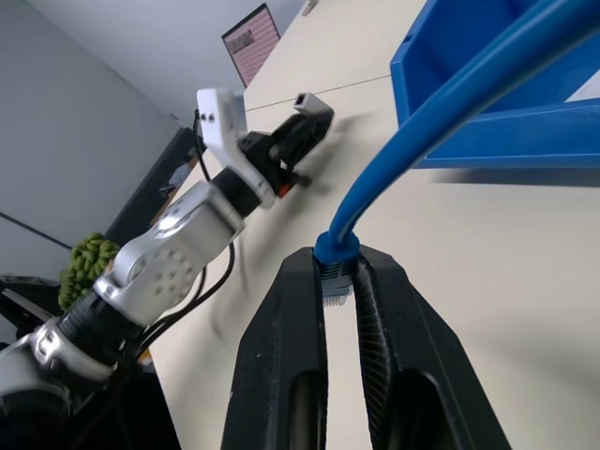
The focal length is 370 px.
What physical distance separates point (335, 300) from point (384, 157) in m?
0.054

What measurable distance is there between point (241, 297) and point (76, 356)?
0.462 ft

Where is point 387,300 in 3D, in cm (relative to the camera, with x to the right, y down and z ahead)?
(1.8, 1.4, 7.0)

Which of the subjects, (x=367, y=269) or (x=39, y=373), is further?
(x=39, y=373)

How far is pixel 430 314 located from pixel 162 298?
259 millimetres

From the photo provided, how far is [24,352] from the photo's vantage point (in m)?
0.277

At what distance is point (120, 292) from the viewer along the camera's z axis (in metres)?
0.270

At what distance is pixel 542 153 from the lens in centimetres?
16.2

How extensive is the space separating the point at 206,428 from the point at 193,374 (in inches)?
2.38

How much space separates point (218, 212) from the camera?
30.4 centimetres

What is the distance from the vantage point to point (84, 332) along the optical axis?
0.271 metres

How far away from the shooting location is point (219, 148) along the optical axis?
297mm

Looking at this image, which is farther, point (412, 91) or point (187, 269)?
point (187, 269)

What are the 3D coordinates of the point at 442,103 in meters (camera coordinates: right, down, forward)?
(0.021, -0.018, 0.053)

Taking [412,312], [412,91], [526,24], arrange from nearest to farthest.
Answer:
1. [526,24]
2. [412,312]
3. [412,91]

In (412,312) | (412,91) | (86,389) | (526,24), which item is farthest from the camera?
(86,389)

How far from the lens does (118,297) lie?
0.886 feet

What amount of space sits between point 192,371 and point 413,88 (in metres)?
0.302

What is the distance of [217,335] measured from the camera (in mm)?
349

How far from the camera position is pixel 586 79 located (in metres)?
0.204

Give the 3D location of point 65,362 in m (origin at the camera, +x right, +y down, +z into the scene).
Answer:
(-0.168, 0.101, 0.269)

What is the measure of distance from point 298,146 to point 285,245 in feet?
0.303
